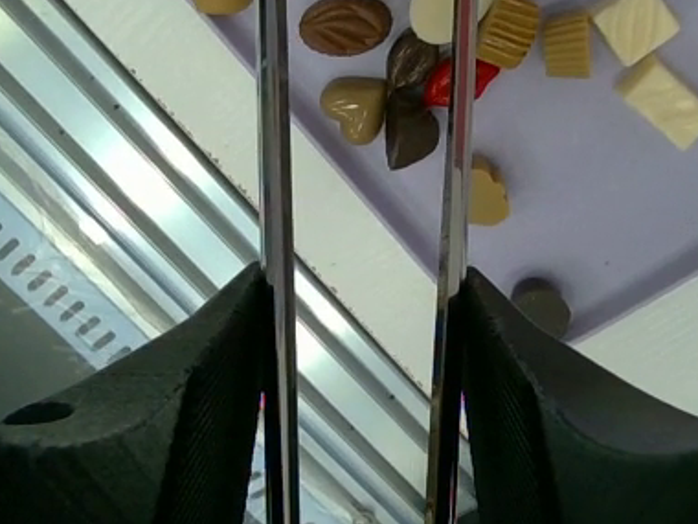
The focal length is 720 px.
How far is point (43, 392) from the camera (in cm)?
38.0
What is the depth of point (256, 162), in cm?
31.8
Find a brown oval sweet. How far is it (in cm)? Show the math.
Location: (346, 24)
Opposite edges: (298, 24), (392, 24)
Size in the image = 392 - 298 = 94 px
Physical size ≈ 3.6 cm
Distance from the camera = focal length * physical size / size in the image = 720 * 3.6 / 94 = 27.6 cm
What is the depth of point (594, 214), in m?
0.31
